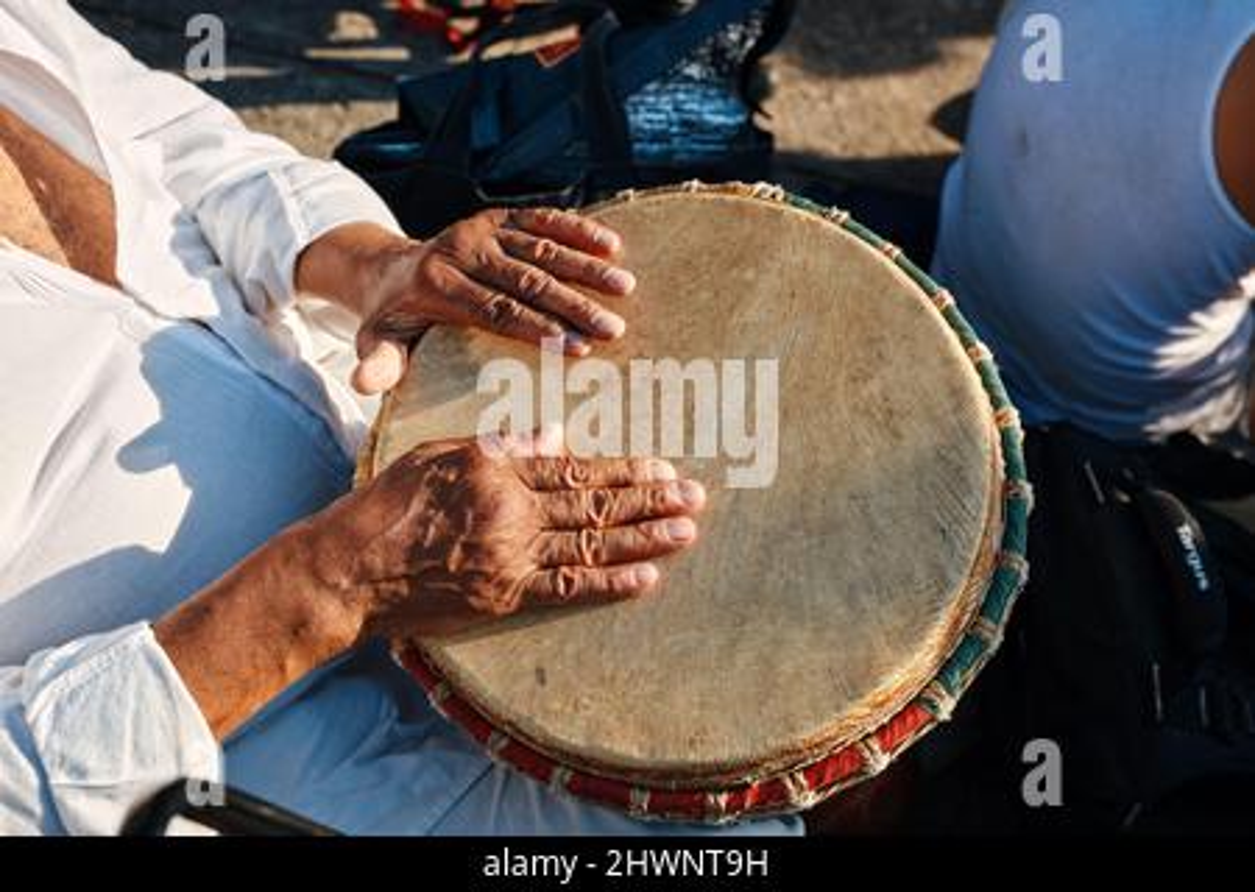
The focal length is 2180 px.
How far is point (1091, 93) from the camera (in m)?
1.34
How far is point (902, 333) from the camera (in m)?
1.15
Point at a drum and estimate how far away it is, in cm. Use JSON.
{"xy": [785, 519], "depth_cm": 111.1}
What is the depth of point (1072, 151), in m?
1.36
